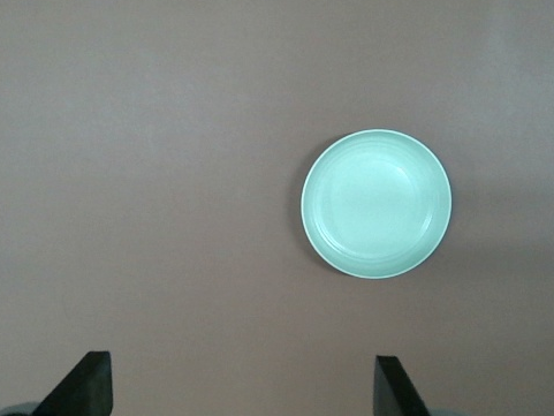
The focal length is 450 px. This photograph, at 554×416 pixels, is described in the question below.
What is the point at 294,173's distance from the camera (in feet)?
2.026

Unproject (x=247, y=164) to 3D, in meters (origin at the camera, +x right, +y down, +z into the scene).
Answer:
(-0.042, -0.060, 0.617)

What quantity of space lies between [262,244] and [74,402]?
510 millimetres

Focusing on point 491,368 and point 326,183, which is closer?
point 326,183

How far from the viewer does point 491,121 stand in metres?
0.605

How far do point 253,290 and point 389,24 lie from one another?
408 mm

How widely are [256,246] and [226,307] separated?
10.0 centimetres

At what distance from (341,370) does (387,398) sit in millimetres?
554

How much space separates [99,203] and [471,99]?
1.745 ft

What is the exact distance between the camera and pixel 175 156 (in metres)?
0.616

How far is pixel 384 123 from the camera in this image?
1.993ft

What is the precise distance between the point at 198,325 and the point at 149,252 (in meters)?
0.128

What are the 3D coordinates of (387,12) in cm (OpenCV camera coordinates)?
(14.6, -25.8, 58.9)

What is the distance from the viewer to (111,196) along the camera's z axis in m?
0.625

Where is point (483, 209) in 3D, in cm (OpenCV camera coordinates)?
(28.6, 0.2, 62.1)

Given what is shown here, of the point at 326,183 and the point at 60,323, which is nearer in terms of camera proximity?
the point at 326,183

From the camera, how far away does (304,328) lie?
2.120 ft

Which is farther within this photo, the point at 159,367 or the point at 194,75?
the point at 159,367

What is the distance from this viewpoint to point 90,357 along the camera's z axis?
0.143 m

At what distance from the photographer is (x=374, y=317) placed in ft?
2.107

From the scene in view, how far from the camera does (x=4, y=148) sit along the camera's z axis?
0.617m
